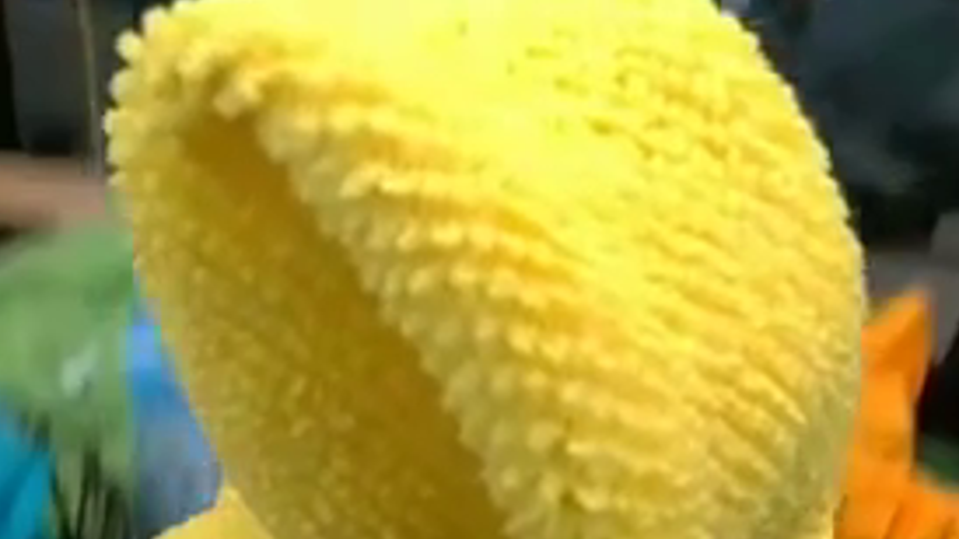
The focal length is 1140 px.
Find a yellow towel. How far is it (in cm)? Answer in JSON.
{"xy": [488, 218], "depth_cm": 7.6}
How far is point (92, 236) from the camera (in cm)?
78.9
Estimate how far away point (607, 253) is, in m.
0.080
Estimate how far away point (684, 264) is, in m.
0.085
